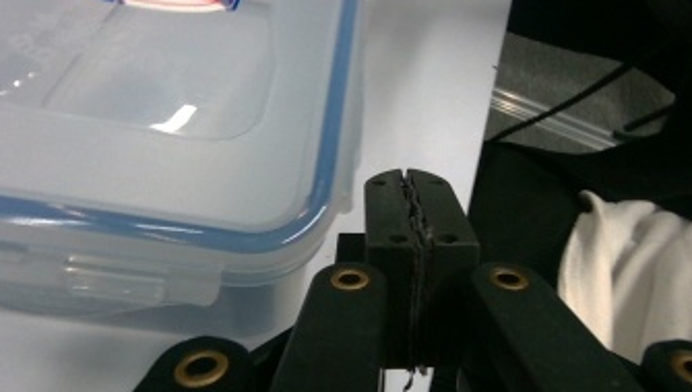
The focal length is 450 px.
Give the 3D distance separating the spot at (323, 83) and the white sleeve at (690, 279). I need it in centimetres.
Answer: They're about 17.9 centimetres apart.
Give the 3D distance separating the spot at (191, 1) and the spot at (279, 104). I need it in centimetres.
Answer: They're about 4.6 centimetres apart.
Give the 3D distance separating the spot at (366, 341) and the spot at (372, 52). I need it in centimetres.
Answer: They're about 20.7 centimetres apart.
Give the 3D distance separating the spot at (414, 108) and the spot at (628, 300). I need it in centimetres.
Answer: They're about 13.1 centimetres apart.
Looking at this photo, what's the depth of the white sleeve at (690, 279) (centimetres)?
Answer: I'd say 18.5 centimetres.
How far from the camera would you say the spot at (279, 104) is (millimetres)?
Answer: About 117 millimetres from the camera.
